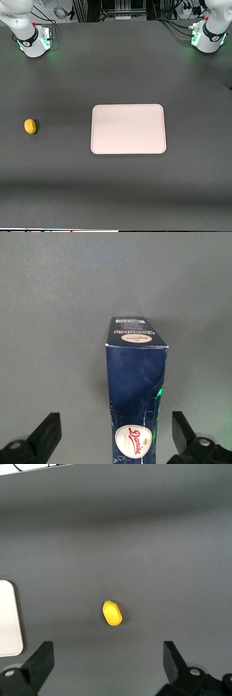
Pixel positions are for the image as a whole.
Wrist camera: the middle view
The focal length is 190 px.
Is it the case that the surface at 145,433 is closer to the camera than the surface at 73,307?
Yep
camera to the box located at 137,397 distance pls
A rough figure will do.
Approximately 12 centimetres
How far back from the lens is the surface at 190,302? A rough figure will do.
Approximately 23 centimetres
